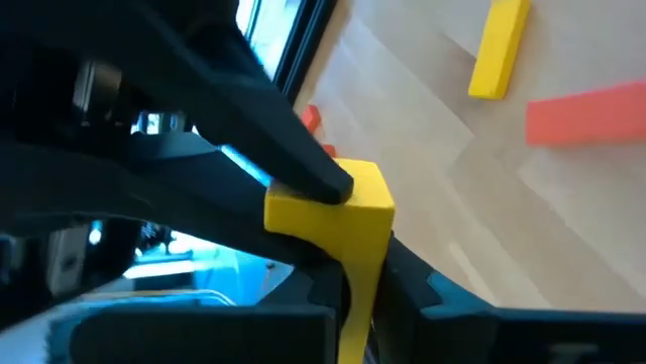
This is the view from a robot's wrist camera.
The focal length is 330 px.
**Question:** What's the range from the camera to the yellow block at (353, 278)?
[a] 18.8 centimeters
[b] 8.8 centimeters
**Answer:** [b]

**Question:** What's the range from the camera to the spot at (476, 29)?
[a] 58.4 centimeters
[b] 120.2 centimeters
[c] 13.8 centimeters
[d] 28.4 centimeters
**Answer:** [d]

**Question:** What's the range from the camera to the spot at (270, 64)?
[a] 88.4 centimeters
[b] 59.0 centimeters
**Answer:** [b]

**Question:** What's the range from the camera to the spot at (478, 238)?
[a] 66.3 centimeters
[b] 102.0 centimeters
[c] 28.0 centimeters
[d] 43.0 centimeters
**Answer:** [c]

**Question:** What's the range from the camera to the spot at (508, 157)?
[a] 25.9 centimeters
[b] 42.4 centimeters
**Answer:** [a]

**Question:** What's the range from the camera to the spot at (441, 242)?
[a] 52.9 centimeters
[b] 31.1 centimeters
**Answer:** [b]

